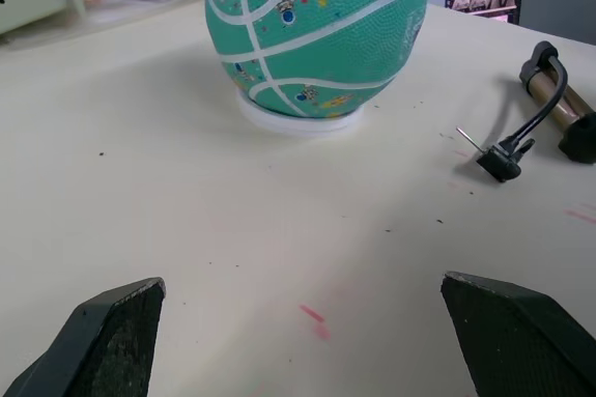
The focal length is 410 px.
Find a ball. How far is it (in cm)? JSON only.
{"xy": [304, 57], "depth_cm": 26.8}
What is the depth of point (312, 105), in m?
0.307
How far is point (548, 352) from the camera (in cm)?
6.4
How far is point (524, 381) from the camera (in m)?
0.071
